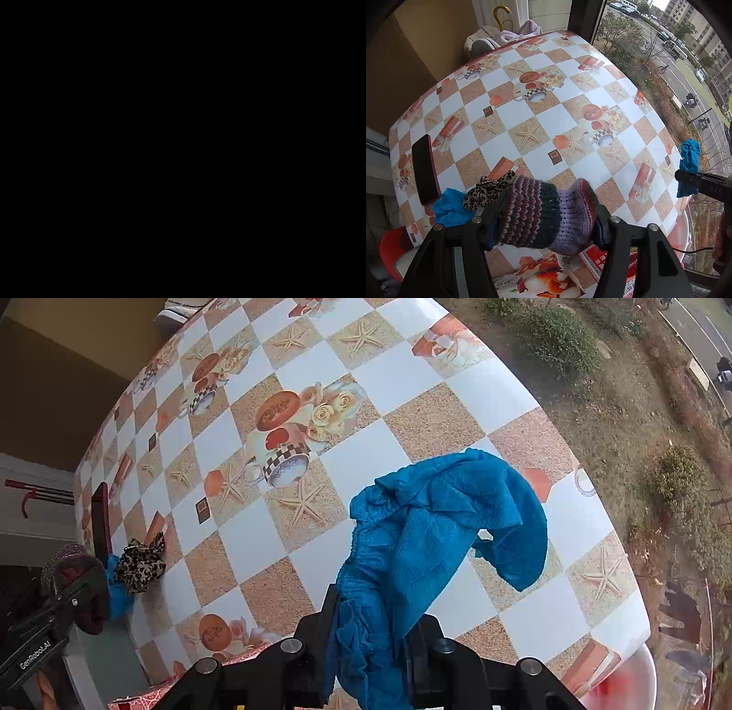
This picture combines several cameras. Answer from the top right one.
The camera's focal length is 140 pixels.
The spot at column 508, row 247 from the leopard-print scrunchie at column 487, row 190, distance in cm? About 11.8 cm
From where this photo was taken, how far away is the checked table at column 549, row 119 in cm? About 28.3 cm
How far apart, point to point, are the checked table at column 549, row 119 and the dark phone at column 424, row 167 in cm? About 30.9 cm
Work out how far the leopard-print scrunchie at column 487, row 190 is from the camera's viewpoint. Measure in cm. About 21.9 cm
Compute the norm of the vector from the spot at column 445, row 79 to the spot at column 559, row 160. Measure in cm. About 40.8 cm
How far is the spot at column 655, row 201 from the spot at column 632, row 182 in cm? About 9.0 cm
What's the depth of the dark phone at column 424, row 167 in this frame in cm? About 23.5 cm
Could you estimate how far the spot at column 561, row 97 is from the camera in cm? About 29.8 cm
